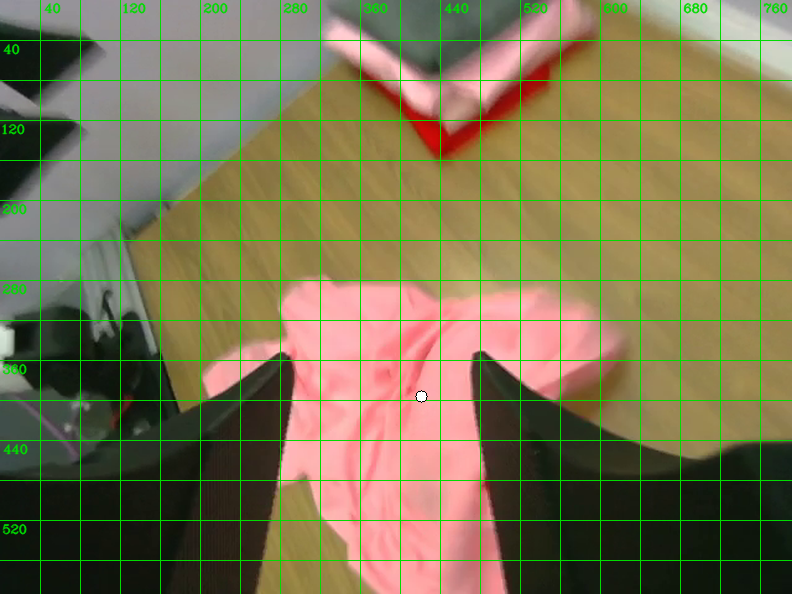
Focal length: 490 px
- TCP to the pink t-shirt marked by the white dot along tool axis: 13.4 cm
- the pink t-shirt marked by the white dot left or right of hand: right
